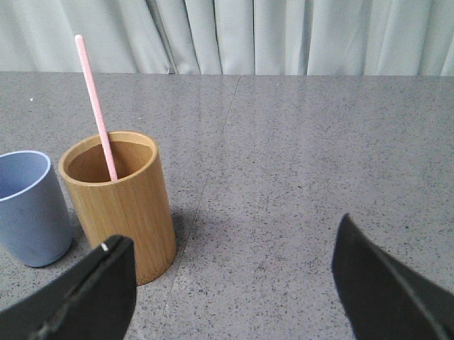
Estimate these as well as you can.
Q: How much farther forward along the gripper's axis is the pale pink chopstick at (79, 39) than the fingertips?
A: Approximately 23 centimetres.
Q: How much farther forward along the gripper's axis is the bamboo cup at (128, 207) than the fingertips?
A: Approximately 16 centimetres.
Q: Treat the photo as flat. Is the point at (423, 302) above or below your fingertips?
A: In the photo, the point at (423, 302) is below the fingertips.
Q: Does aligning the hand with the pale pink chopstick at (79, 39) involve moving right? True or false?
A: false
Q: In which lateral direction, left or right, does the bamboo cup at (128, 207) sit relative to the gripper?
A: Left, judging by the image.
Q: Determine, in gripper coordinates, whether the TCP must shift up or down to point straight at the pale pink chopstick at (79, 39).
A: It's up.
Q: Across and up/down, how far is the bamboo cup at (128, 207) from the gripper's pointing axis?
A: Move the gripper 8 centimetres left and 6 centimetres down.
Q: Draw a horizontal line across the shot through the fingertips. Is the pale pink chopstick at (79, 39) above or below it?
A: The pale pink chopstick at (79, 39) appears above the fingertips in the shot.
